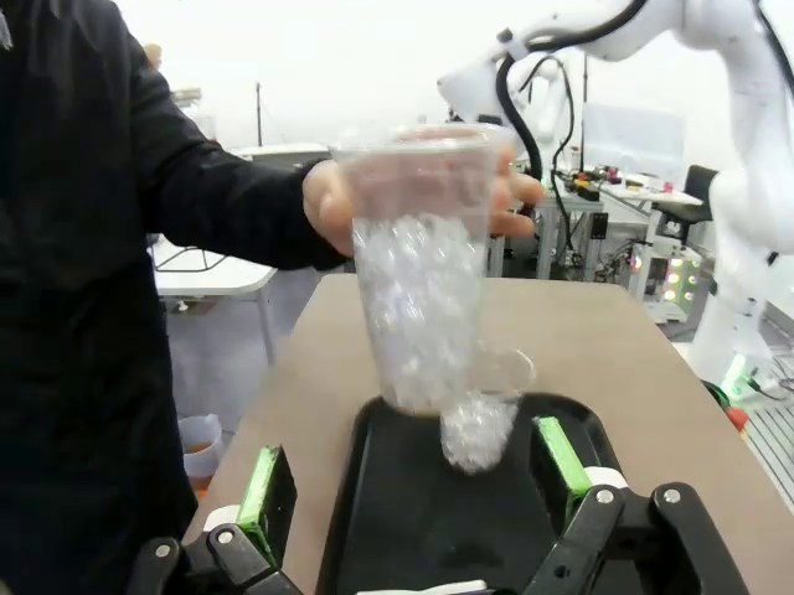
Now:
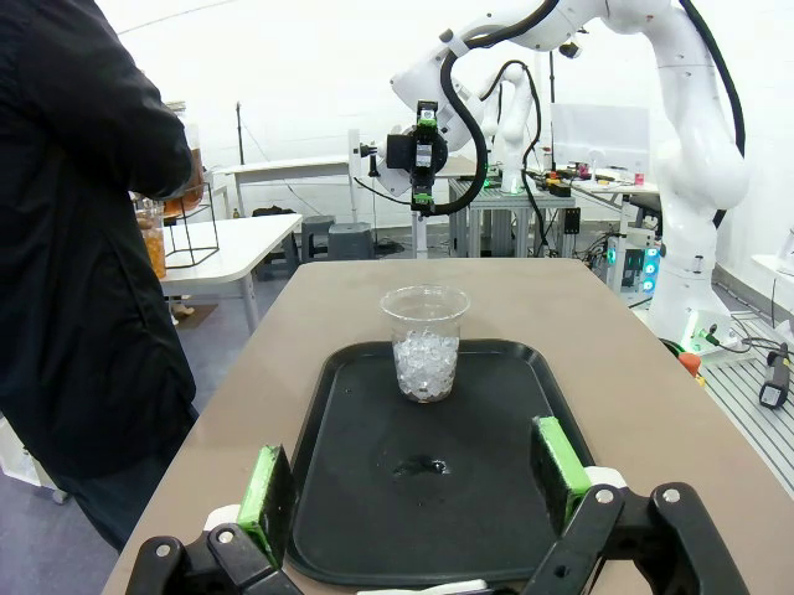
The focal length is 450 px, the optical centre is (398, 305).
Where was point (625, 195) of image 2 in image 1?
[655, 203]
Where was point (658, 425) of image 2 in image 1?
[714, 506]
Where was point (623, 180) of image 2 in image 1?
[652, 186]
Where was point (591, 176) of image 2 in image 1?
[621, 181]
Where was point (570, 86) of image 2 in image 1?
[603, 85]
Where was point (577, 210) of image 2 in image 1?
[605, 215]
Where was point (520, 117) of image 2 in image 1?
[553, 115]
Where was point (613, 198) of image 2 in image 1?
[641, 205]
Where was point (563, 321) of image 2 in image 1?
[614, 368]
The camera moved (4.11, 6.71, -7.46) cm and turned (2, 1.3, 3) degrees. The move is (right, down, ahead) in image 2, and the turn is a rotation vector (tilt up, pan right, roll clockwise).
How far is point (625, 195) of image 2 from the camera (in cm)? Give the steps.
In image 1: (655, 203)
Lens distortion: too large to triangulate
Estimated depth ~ 231.2 cm
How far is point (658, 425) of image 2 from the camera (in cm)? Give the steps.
In image 1: (714, 506)
Lens distortion: too large to triangulate
Estimated depth ~ 40.7 cm
